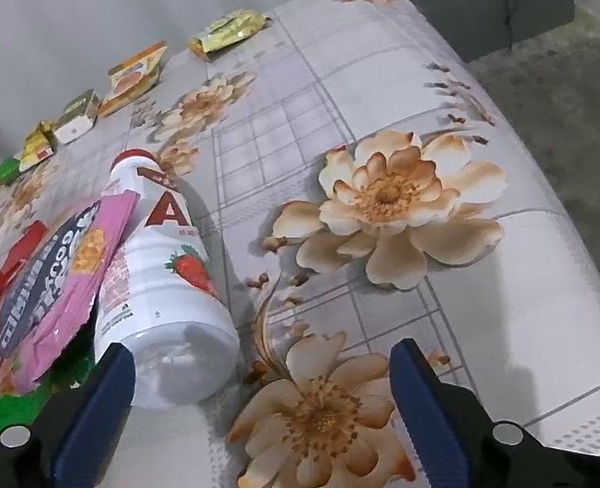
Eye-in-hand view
### How far is the white strawberry drink bottle @ (171, 286) from me, looking through this camera (centimetres)? Reply in plain English.
Estimated at 16.5cm.

### Going by depth from the camera, is the spot at (183, 401) the nearer one relative to the spot at (44, 130)? Write 1 for yes and 0 for no.
1

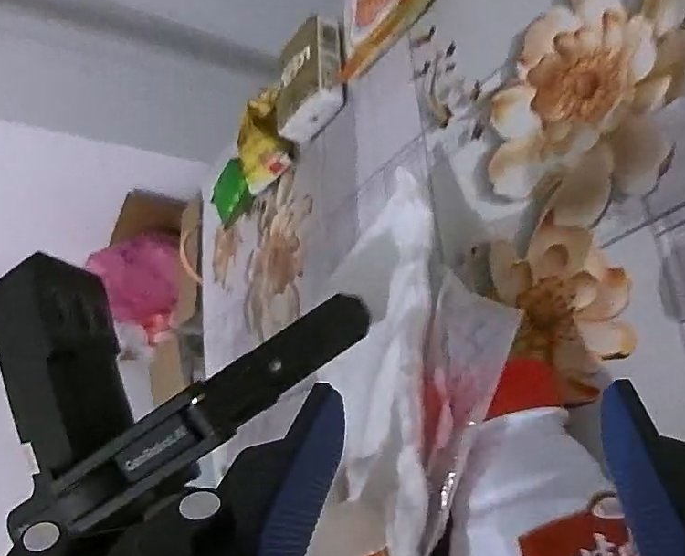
### How far is the spot at (660, 43) from me, looking through this camera (centimetres)? Reply in plain English.
Estimated at 15.6cm.

### Going by depth from the camera, is the spot at (450, 535) the nearer one relative to the spot at (289, 358)? Write 1 for yes and 0 for no.
1

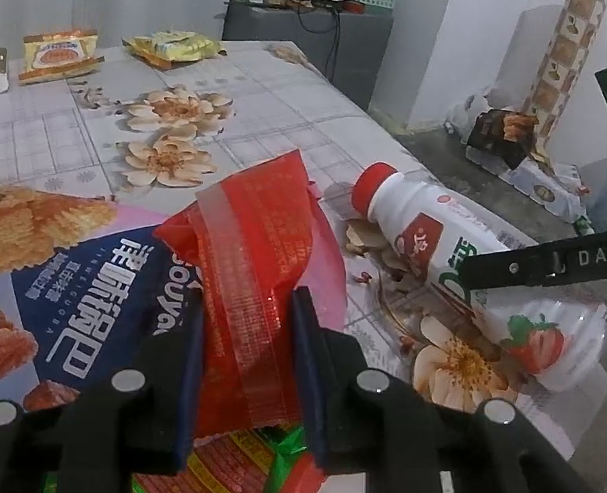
### How far is the crumpled red wrapper @ (262, 247) from me, looking through this camera (centimetres)? Reply in plain English.
Estimated at 12.1cm.

### Going by depth from the camera, is the spot at (158, 378) the nearer one relative to the spot at (303, 485)? Write 1 for yes and 0 for no.
1

